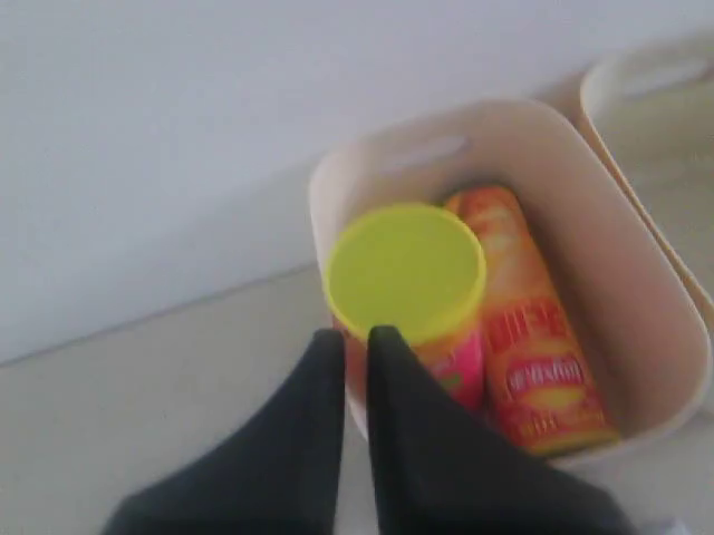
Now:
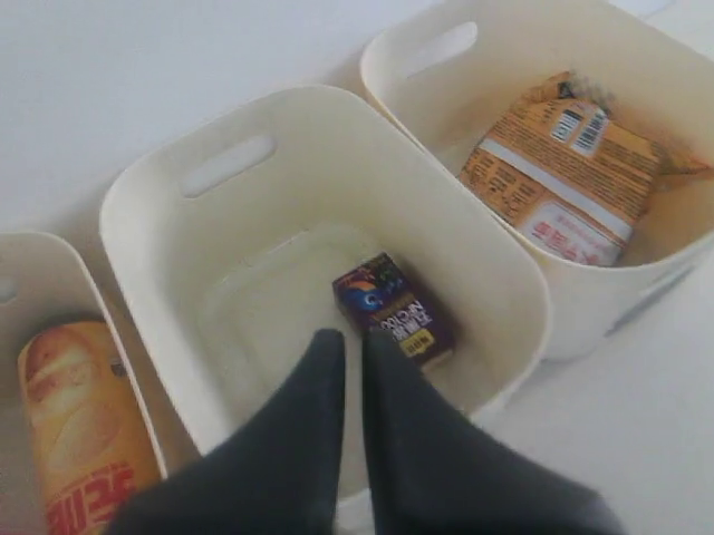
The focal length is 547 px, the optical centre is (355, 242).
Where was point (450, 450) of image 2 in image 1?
on the gripper
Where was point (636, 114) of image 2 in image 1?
out of view
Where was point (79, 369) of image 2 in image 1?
[507, 223]
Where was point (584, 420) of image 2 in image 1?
out of view
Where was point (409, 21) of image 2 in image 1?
out of view
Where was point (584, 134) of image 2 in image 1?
out of view
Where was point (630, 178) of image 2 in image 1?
out of view
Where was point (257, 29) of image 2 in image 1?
out of view
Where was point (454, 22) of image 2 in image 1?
out of view
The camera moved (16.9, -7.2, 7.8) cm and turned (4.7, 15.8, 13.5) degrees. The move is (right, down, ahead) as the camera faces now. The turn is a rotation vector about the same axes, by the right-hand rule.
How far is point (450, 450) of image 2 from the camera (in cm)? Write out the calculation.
Match in image 1: it moves with the camera, so can't triangulate
Estimated depth: about 7.4 cm
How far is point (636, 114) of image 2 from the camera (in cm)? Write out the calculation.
Match in image 1: out of view, so can't triangulate
Estimated depth: about 38.3 cm
